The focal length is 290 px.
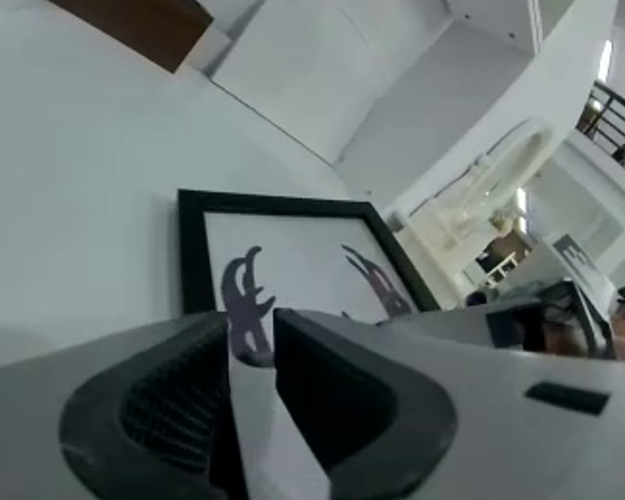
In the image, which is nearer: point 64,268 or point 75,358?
point 75,358

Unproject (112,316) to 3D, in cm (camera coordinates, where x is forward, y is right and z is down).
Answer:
(10.6, -8.0, 3.2)

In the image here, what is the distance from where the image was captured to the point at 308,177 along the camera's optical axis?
48.6 cm

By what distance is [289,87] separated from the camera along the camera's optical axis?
520 millimetres

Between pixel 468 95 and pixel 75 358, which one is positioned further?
pixel 468 95

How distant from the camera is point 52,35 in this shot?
0.145m

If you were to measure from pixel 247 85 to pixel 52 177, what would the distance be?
45.3cm

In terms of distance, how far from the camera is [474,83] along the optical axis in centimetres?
55.1

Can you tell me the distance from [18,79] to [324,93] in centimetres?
57.5

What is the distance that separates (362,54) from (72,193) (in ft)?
2.128

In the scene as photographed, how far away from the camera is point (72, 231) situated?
0.105m

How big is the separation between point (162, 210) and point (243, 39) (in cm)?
41.5

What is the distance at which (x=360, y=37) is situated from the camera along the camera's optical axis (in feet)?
1.710

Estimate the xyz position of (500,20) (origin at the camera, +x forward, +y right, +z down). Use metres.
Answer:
(0.455, 0.429, -0.437)

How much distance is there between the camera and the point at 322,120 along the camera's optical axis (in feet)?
2.051

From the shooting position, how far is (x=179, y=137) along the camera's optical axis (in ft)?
0.754

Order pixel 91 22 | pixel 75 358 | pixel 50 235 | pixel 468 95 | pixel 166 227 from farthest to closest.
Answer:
pixel 468 95, pixel 91 22, pixel 166 227, pixel 50 235, pixel 75 358

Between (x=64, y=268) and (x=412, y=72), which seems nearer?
(x=64, y=268)

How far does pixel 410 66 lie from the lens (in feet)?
2.104

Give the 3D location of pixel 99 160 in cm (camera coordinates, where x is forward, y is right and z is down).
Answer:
(13.7, -12.7, -4.8)

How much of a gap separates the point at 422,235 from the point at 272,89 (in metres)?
0.909

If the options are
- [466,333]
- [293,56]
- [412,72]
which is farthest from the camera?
[412,72]

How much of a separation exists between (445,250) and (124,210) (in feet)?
4.303
